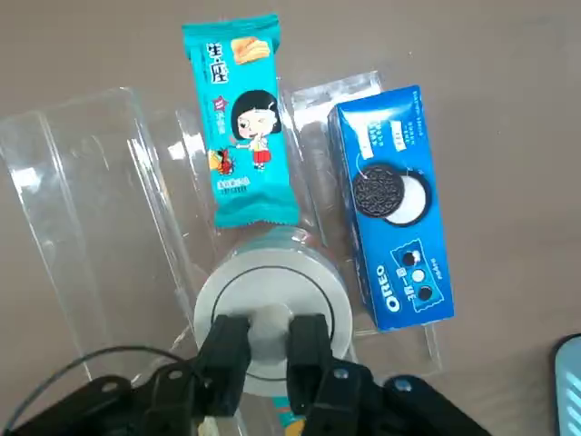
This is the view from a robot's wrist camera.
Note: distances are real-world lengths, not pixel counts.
Input: Could you work out the distance between point (309, 174) and point (28, 393)?
Output: 14.3 inches
Input: What's the range from the camera to point (252, 288)?
Output: 6.4 inches
Input: Quick one: depth of point (28, 393)?
Output: 14.1 inches
Input: Out of point (371, 327) and point (231, 14), which one is the farther away?
Output: point (371, 327)
Input: Estimate the distance between the camera and point (309, 174).
Output: 13.0 inches
Input: What's the z-distance of point (114, 150) from the camera?
Output: 12.7 inches
Input: depth from camera for point (389, 17)
Output: 12.4 inches
Input: Please compute the straight-line distance between point (389, 17) and point (231, 14).
Output: 5.6 inches
